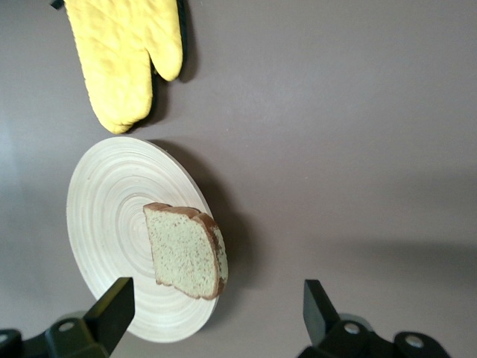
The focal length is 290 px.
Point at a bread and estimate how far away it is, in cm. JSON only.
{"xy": [188, 247], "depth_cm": 34.4}
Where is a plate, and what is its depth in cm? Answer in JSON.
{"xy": [124, 173], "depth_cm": 41.6}
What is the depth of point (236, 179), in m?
0.358
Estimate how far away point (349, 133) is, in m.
0.288
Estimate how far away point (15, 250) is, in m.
0.665
